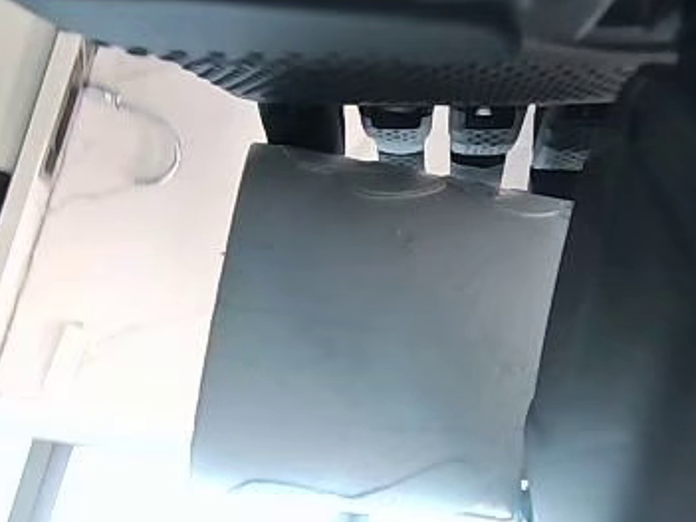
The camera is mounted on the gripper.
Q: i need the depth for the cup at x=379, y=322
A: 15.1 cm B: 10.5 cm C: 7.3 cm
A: B
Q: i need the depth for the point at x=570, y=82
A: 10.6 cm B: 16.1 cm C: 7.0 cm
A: C
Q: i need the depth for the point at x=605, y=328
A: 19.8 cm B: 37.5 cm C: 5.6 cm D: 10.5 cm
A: C
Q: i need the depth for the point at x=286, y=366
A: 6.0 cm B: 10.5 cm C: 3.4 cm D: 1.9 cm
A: B
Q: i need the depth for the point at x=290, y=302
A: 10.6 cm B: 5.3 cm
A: A
